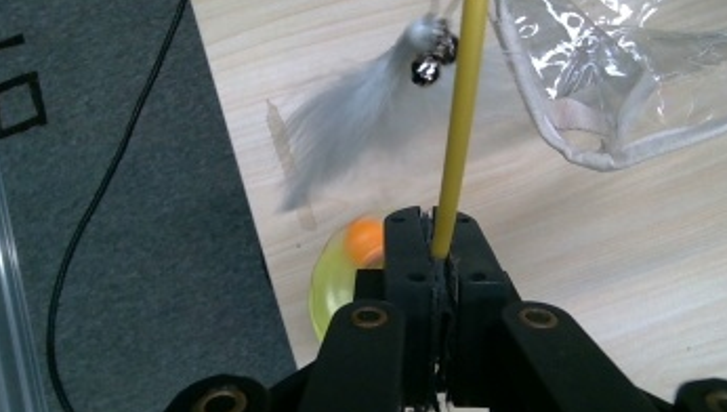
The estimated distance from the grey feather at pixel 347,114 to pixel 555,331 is 24.8 centimetres.
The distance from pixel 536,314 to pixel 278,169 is 24.1 centimetres.
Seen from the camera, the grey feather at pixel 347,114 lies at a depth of 30.1 centimetres.
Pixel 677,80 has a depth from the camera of 29.5 centimetres.
